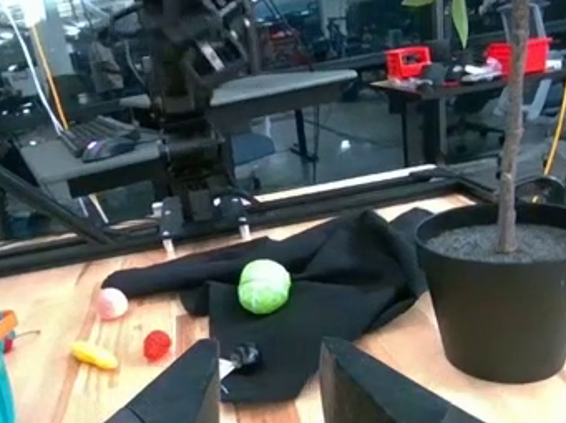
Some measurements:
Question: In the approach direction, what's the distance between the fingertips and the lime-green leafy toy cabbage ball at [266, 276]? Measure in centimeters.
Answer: About 37.6 cm along the axis.

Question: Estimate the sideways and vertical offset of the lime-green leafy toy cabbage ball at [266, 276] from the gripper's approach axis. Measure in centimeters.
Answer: It's 2.7 cm to the right and 12.9 cm down.

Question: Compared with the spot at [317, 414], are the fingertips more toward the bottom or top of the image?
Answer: The fingertips are closer to the top edge than the spot at [317, 414].

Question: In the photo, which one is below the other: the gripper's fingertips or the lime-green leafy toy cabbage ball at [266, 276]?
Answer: The gripper's fingertips appear below the lime-green leafy toy cabbage ball at [266, 276] in the photo.

